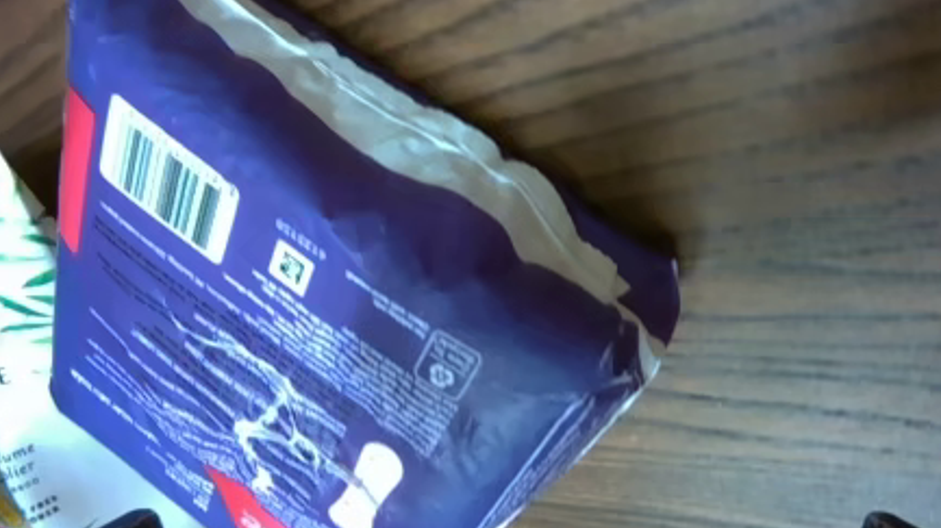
how wide the packet at pixel [366, 327] is? A rough figure will do. -> approximately 0.12 m
Tell me how far into the scene the packet at pixel [366, 327] sits, measured from the camera. A rough figure will do. -> approximately 0.13 m
